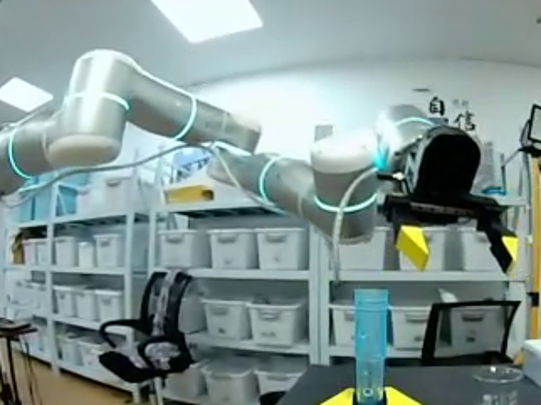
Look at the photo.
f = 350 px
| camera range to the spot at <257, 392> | 77.1 in. |
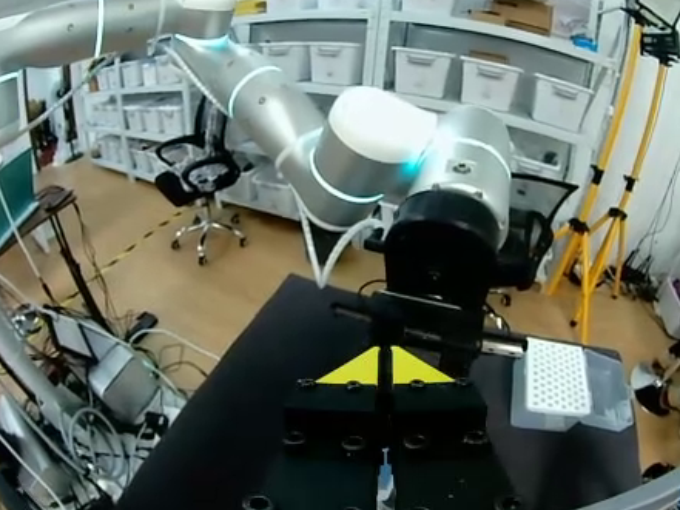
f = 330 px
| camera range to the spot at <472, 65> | 46.5 in. |
